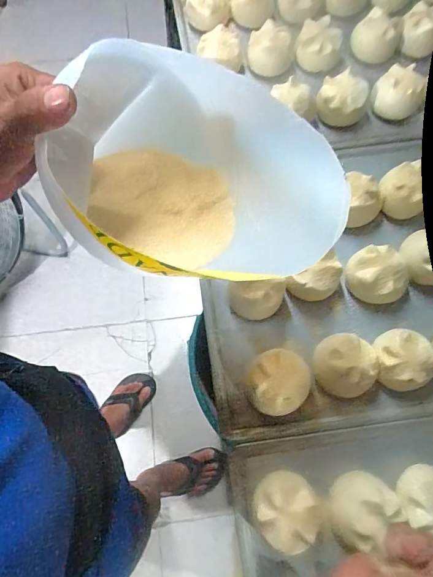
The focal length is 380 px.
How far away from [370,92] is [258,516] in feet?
1.653

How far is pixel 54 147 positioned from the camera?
0.242 meters

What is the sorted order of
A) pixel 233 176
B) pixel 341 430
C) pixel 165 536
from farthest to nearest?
pixel 165 536, pixel 341 430, pixel 233 176

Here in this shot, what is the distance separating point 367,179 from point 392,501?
32.0 cm

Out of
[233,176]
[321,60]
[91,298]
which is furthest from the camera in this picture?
[91,298]

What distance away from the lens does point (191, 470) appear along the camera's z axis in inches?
41.76

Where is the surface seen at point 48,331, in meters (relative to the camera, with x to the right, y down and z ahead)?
(-0.538, 0.136, 1.204)

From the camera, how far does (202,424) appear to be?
1.177 meters

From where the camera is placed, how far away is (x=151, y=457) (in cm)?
115.7

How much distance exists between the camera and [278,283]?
1.302 feet

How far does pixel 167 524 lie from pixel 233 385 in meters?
0.865

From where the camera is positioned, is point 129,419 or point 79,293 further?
point 79,293

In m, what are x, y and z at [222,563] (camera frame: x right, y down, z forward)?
(0.015, 0.729, 0.997)

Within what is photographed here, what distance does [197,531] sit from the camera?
3.386 feet

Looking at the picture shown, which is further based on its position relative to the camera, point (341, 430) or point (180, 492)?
point (180, 492)

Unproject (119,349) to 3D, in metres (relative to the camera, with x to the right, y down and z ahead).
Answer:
(-0.307, 0.193, 1.189)

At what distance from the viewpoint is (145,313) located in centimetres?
121.0

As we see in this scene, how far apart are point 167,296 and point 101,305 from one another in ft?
0.711

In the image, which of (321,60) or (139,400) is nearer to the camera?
(321,60)

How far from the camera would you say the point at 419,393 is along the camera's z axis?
1.288 feet

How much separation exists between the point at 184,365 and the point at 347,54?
35.80 inches

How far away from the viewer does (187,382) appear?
1170 millimetres

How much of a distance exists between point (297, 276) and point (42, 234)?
3.565ft
